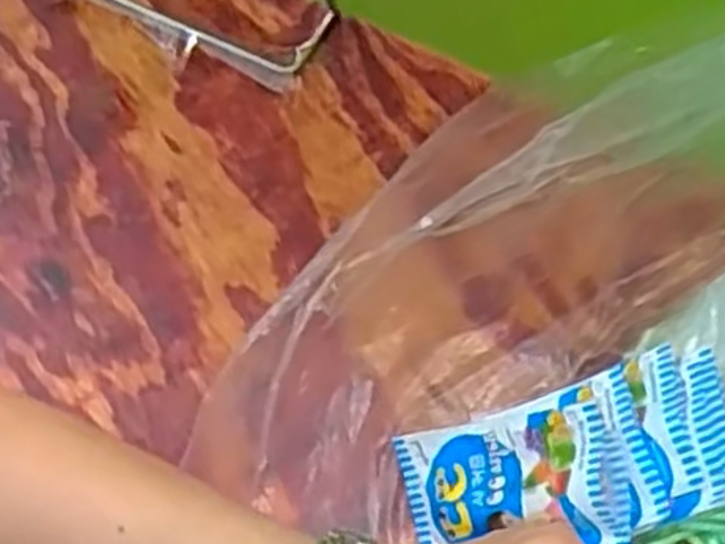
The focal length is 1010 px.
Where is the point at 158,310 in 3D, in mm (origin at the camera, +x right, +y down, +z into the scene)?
(-102, 20, 518)

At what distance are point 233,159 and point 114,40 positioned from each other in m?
0.108

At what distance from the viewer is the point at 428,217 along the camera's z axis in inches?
16.23

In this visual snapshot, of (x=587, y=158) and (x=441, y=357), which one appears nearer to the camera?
(x=587, y=158)

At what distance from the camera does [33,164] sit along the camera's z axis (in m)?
0.558

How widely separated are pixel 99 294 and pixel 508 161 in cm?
23.5

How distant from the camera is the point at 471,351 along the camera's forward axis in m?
0.479

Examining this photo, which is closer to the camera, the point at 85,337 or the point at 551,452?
the point at 551,452

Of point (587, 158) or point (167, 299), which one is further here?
point (167, 299)

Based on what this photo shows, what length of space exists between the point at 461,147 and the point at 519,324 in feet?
0.405

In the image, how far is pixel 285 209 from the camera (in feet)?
1.753

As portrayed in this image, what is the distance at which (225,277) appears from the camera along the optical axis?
518 mm

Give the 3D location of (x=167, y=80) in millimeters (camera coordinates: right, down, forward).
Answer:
(-107, -106, 573)

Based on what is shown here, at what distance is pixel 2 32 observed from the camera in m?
0.599

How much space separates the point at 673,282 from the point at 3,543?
0.972ft

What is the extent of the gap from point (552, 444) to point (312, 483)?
4.41 inches

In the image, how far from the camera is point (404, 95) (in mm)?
553

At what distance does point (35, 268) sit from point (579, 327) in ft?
0.915

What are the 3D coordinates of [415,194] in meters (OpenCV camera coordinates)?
(0.022, -0.031, 0.406)

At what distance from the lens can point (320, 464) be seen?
455mm

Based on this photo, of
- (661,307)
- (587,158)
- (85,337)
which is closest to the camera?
(587,158)

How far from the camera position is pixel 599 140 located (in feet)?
1.240

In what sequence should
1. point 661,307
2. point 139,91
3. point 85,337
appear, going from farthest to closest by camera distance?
1. point 139,91
2. point 85,337
3. point 661,307
